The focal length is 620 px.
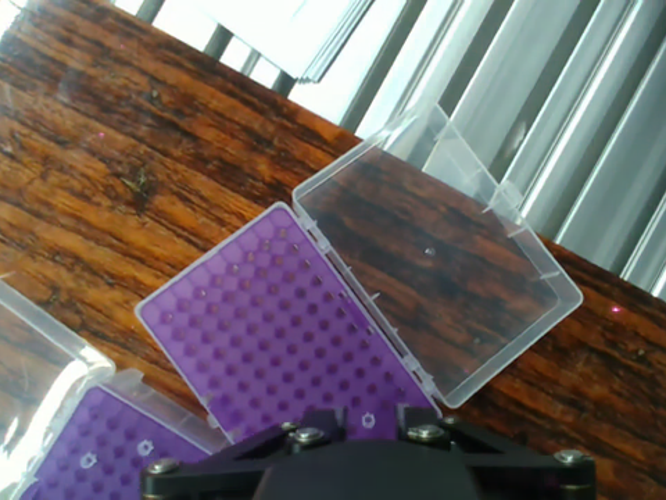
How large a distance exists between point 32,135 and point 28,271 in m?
0.070

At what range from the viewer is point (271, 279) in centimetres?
28.2

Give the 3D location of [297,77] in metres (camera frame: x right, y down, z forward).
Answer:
(-0.018, -0.090, 0.327)

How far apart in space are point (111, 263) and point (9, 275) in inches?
2.05

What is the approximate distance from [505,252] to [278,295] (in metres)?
0.120

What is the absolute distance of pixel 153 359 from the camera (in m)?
0.329

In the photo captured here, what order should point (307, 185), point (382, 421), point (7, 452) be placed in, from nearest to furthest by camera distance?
point (382, 421), point (307, 185), point (7, 452)

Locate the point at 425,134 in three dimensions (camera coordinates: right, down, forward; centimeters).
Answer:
(4.8, -6.0, 32.1)

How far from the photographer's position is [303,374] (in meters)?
0.280

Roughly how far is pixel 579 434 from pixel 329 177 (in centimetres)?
18.3

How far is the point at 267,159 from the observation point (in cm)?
32.8

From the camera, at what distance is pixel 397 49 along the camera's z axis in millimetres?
326

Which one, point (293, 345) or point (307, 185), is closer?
point (293, 345)

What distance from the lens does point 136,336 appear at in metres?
0.330

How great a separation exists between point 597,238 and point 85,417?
26.0 centimetres

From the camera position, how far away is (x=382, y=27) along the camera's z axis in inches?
12.85

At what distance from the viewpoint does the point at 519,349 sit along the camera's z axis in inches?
11.65

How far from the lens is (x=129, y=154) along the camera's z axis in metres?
0.332

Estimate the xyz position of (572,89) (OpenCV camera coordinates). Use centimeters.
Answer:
(12.5, -8.4, 32.1)

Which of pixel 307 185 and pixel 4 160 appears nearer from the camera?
pixel 307 185

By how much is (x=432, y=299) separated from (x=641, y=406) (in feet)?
0.396

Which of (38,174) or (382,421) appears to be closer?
(382,421)

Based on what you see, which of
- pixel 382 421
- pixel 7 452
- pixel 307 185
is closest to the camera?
pixel 382 421
